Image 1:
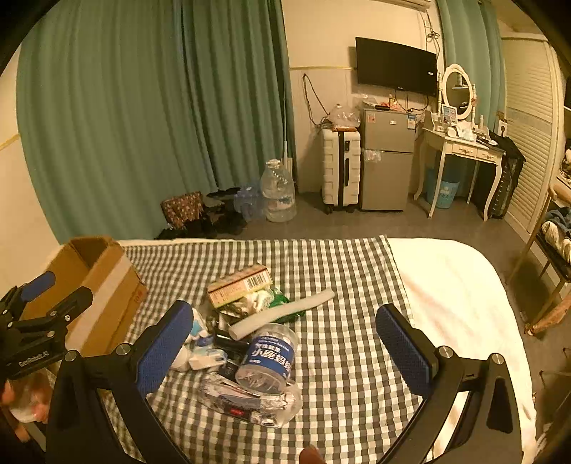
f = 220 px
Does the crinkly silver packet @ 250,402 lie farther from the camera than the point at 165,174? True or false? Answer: false
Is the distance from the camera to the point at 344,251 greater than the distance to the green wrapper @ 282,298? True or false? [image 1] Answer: true
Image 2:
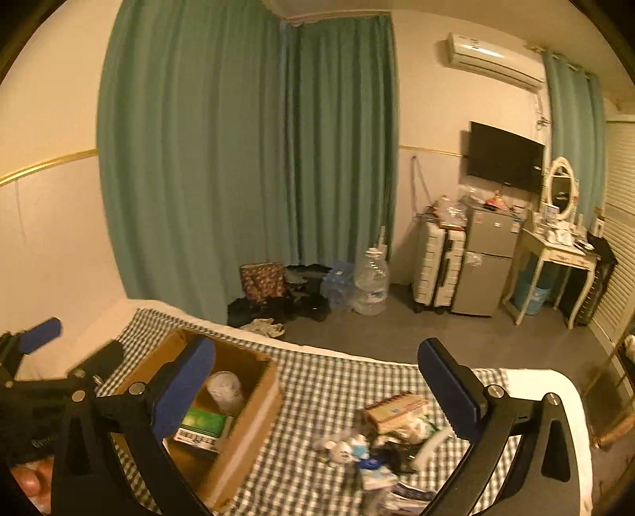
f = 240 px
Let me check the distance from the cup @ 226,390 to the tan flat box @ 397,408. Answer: Roughly 305 millimeters.
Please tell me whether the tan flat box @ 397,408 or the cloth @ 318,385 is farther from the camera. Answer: The cloth is farther.
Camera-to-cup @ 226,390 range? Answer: Around 372 millimeters.
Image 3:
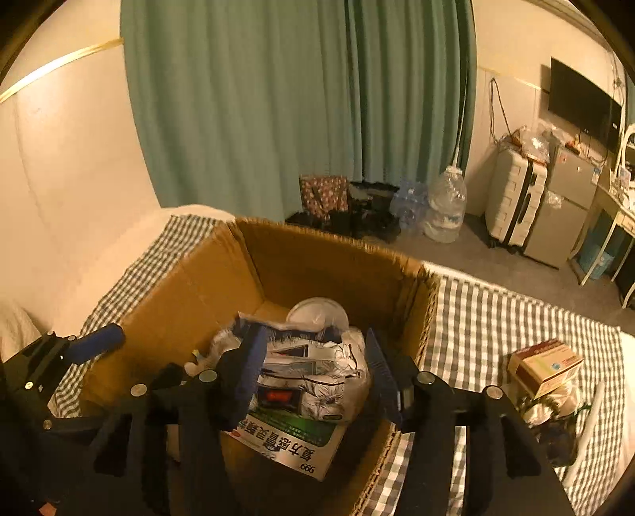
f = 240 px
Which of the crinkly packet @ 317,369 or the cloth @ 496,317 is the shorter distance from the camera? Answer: The closer one is the crinkly packet.
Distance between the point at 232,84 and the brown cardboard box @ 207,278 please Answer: That's roughly 827 millimeters.
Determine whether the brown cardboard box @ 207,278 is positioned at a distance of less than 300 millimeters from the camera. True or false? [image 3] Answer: true
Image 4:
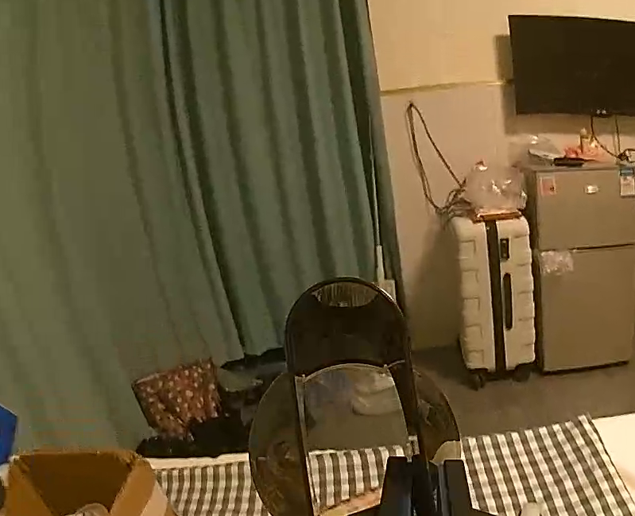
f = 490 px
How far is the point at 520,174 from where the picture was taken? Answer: Approximately 1693 millimeters.
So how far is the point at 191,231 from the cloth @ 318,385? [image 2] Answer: My estimate is 952 millimeters.
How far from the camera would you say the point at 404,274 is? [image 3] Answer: Its depth is about 190 millimeters.
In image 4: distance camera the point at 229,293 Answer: Roughly 2301 millimeters.
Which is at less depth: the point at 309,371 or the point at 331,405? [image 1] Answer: That's the point at 331,405.
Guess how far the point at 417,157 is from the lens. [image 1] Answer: Approximately 1609 millimeters.
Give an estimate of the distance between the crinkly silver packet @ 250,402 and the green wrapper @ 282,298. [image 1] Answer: Approximately 179 millimeters.
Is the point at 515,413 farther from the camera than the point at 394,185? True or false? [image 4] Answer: false
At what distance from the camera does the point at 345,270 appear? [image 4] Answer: About 2193 millimeters from the camera.
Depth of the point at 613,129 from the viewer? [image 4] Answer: I'd say 1746 millimeters.
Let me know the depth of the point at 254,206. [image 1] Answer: Close to 1626 millimeters.
